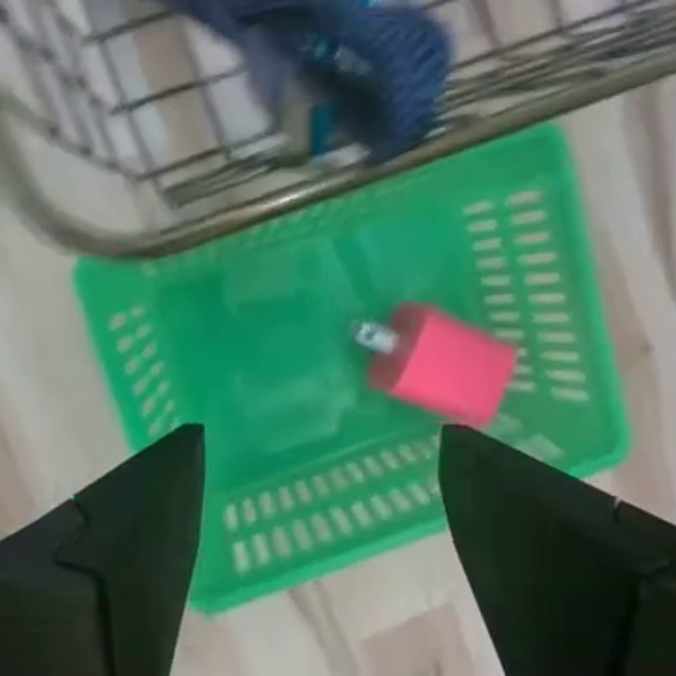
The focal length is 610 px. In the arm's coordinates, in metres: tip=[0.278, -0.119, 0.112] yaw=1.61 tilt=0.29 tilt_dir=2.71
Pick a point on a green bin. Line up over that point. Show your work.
Green bin: at (230, 357)
Going straight down, the gripper lands at: (253, 361)
Error right in the picture ≈ -0.009 m
Error up in the picture ≈ 0.001 m
Picture right, in the arm's axes = (cos(yaw), sin(yaw)) = (cos(1.61), sin(1.61)) = (-0.039, 0.999)
Picture up, in the arm's axes = (-sin(yaw), cos(yaw)) = (-0.999, -0.039)
Move = error right × picture right + error up × picture up = -0.009 × (-0.039, 0.999) + 0.001 × (-0.999, -0.039) = (-0.001, -0.009) m
New position = tip + move = (0.278, -0.119) + (-0.001, -0.009) = (0.277, -0.128) m
Distance to move = √((-0.001)² + (-0.009)²) = 0.009 m
Lined up before the move (within 0.02 m)? 0.009 < 0.02, so yes
